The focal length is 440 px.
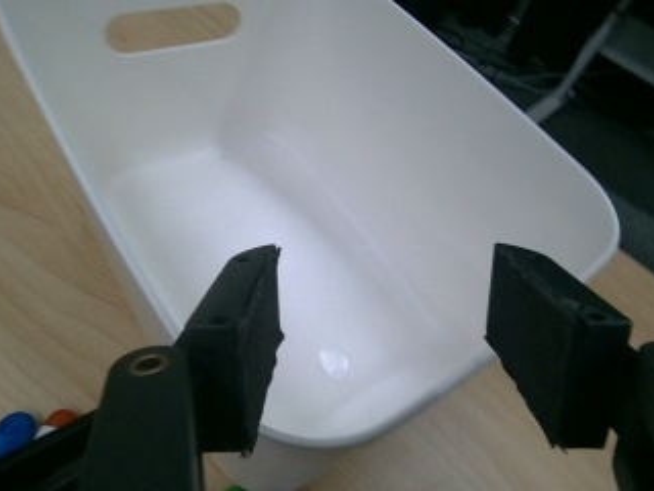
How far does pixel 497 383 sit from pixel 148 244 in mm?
247

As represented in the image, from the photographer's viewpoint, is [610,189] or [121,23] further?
[610,189]

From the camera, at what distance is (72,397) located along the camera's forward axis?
235mm

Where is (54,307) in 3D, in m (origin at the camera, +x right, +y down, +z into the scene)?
(-0.157, 0.036, 0.260)

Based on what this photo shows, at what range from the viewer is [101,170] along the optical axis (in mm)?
306

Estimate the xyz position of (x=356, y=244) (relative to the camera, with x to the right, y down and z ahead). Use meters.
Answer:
(0.022, -0.001, 0.320)

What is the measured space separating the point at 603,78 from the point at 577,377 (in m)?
2.205

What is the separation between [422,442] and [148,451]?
237mm

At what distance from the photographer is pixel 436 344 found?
0.287 metres

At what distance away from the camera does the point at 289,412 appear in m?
0.252

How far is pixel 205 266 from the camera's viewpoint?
293mm

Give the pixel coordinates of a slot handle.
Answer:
(170, 25)

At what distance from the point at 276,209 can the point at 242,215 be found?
0.084ft

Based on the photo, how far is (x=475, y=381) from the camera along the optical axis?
28.4 centimetres

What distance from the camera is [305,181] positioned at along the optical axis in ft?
1.118

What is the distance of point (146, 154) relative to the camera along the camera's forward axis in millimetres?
324

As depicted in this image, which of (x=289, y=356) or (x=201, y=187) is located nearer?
(x=289, y=356)

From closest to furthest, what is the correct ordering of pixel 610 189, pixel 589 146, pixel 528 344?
pixel 528 344 → pixel 610 189 → pixel 589 146
